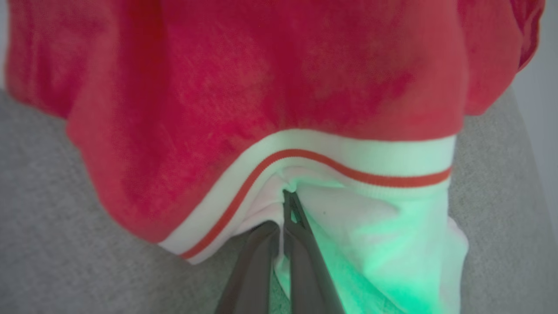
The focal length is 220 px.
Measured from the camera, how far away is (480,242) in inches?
5.09

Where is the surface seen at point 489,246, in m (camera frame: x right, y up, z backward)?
(0.138, -0.059, -0.133)

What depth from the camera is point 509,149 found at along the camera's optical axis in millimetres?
146

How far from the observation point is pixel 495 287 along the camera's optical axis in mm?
137

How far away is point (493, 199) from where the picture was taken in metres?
0.14

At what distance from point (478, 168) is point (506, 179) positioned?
0.126 ft

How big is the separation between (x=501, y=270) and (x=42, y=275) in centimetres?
24.7

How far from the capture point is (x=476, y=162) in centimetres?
12.9

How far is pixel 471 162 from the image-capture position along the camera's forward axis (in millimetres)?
128

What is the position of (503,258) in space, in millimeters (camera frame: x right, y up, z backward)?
(157, -71, -140)

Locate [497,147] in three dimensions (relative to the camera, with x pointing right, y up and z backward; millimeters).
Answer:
(150, 6, -140)

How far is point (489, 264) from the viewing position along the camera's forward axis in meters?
0.13

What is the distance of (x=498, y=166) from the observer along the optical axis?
5.48 inches

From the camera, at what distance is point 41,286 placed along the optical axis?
65 mm
